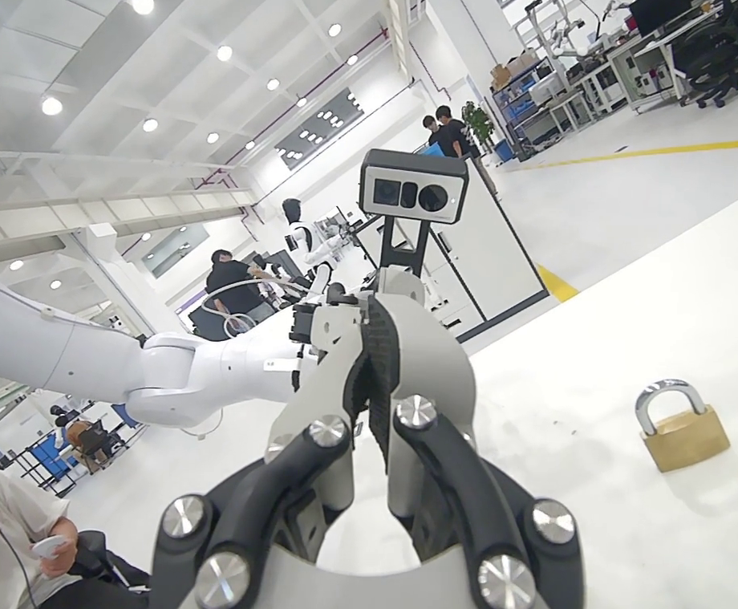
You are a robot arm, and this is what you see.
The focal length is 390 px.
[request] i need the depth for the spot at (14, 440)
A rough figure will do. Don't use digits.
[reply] Seventeen feet
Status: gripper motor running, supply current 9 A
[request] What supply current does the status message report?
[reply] 9 A
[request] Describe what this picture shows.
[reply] A robot gripper points out over a white surface with a brass padlock on the right, while a white robot arm, a camera-like device and several people are visible in a large bright room behind it.
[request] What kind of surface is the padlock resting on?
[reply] A plain white surface
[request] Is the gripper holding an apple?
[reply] No, it isn't.
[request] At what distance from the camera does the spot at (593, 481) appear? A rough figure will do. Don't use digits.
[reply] One foot
